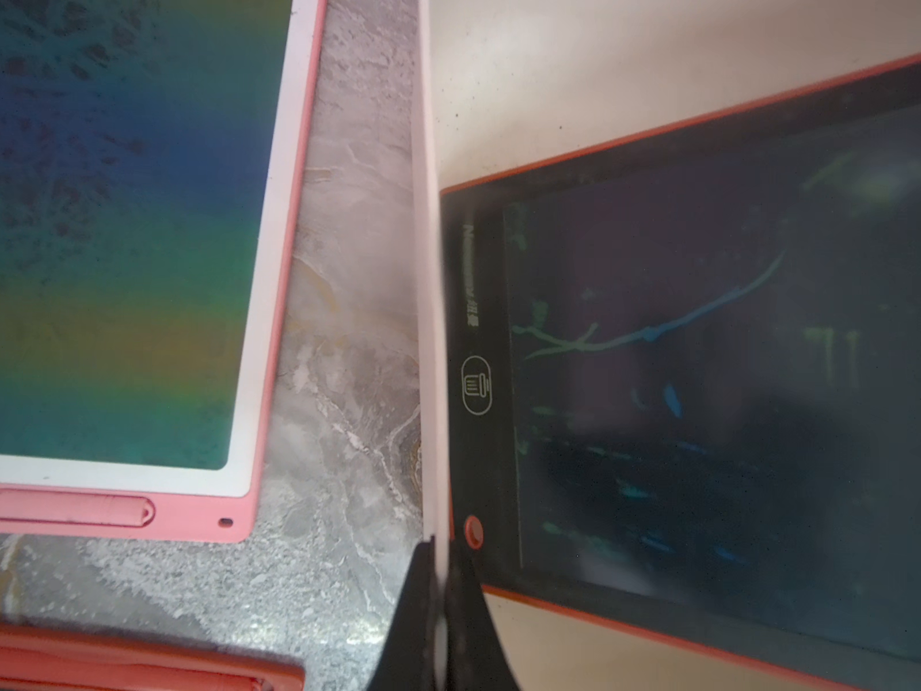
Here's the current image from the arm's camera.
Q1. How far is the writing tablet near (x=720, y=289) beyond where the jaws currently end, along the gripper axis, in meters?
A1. roughly 0.041 m

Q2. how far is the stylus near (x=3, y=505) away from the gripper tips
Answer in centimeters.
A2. roughly 15.0 cm

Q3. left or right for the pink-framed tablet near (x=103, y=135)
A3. left

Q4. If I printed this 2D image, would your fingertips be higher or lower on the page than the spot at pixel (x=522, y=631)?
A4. higher

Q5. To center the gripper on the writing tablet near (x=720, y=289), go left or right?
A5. right

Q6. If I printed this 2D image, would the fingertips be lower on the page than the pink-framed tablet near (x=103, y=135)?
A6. yes

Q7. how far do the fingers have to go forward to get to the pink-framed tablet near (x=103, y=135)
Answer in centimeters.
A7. roughly 8.9 cm

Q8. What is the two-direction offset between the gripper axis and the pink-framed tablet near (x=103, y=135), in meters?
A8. 0.119 m left, 0.087 m up

